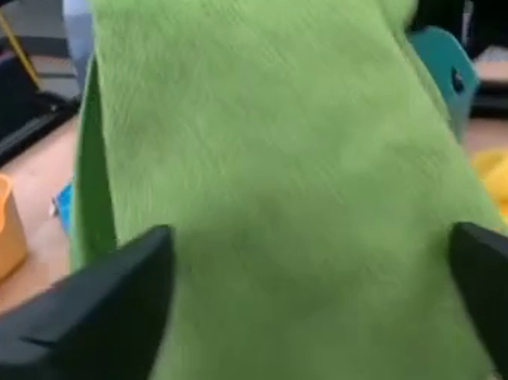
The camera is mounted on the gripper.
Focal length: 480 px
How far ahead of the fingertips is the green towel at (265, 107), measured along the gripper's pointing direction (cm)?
~1.4 cm
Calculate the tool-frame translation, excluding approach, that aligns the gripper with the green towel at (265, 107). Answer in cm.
Left 1.1 cm / up 3.0 cm
